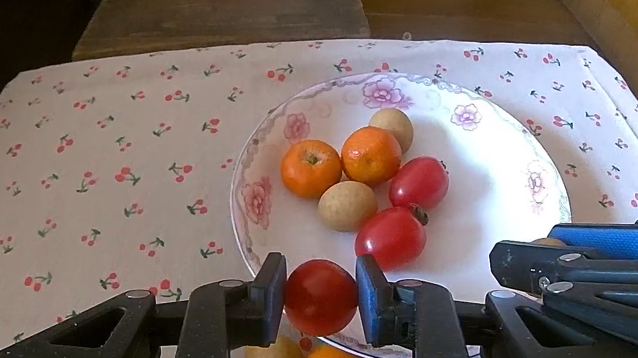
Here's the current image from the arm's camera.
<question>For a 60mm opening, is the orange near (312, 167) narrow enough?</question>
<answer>Yes</answer>
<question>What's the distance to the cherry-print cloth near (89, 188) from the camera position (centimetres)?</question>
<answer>Approximately 25cm</answer>
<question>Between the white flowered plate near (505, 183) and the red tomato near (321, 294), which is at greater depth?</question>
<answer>The white flowered plate</answer>
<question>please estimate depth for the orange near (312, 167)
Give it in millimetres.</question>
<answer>Approximately 230mm</answer>
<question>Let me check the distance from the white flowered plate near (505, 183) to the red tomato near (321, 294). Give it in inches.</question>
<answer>Approximately 6in</answer>
